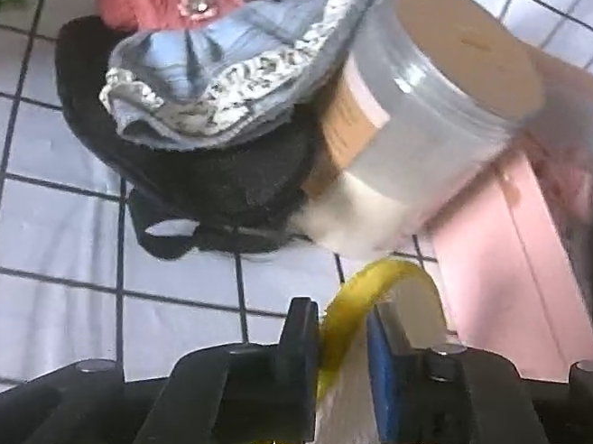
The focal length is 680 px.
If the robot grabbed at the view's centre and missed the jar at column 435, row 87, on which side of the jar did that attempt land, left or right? left
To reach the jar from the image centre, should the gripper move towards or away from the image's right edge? towards
